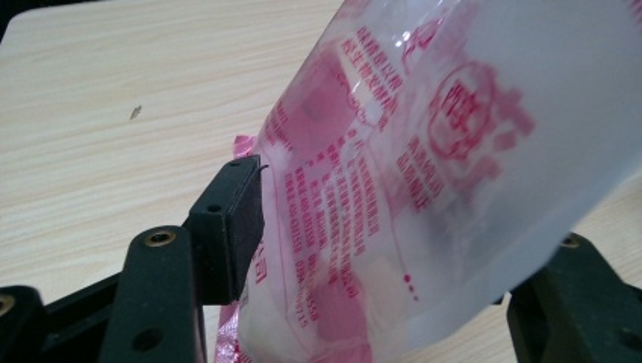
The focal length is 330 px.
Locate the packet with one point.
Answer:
[423, 152]

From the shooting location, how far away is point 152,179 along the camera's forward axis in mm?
207

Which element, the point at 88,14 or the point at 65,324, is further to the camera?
the point at 88,14

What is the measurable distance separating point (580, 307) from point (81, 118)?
0.969ft

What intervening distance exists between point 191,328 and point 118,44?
341mm

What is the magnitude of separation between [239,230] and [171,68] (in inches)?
9.99

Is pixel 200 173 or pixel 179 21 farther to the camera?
pixel 179 21

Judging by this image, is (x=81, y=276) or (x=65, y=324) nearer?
(x=65, y=324)

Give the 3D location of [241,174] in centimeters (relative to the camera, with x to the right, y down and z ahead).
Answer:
(-2.3, -0.2, 9.3)

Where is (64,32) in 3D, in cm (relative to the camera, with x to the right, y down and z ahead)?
(-24.8, -14.5, 31.6)

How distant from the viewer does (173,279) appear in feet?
0.20

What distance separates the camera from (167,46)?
305 millimetres

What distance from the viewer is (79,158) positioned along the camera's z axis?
216 millimetres

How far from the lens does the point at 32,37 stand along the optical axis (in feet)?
1.01

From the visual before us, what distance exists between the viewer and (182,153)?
221 millimetres

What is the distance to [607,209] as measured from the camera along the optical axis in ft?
0.66

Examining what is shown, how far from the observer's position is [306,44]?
314 millimetres
